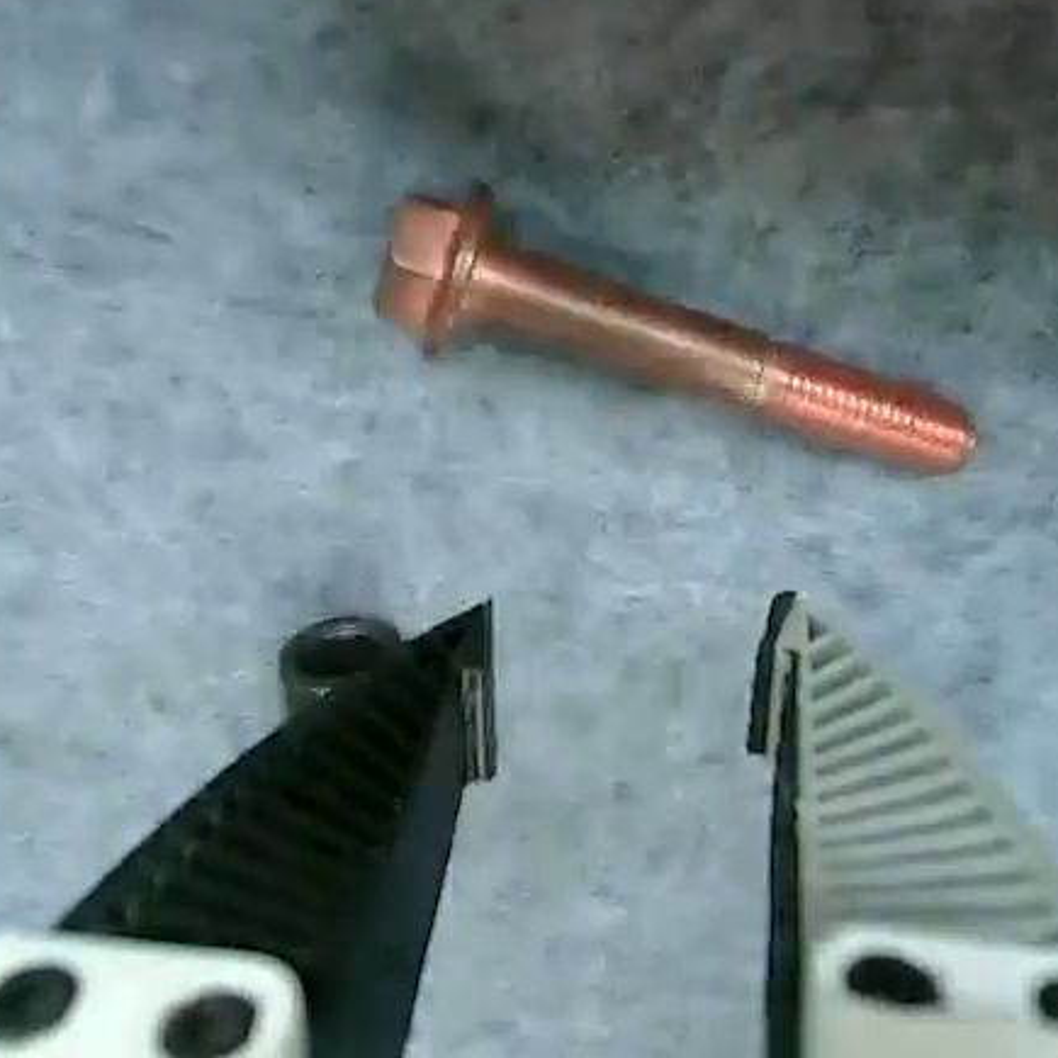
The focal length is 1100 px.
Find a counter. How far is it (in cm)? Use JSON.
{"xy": [66, 329], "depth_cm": 12.7}
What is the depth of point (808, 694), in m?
0.106
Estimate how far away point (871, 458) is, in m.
0.132
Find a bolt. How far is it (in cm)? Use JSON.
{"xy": [674, 344], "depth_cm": 12.4}
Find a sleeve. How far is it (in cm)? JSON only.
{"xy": [336, 655], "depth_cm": 15.0}
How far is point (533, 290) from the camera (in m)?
0.122
